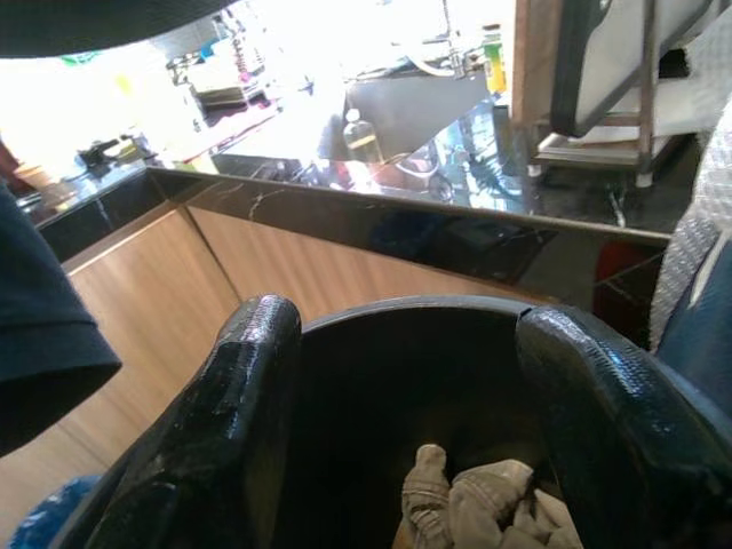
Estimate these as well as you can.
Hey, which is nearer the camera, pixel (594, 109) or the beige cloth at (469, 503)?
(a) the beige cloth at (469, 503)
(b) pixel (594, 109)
a
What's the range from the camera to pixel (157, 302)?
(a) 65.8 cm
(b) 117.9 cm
b
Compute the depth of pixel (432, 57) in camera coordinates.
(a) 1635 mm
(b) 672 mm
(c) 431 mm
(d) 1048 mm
d
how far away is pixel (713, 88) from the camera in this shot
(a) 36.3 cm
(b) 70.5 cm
a
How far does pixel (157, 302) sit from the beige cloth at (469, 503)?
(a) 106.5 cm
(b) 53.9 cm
a
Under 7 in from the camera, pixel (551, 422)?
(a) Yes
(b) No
a
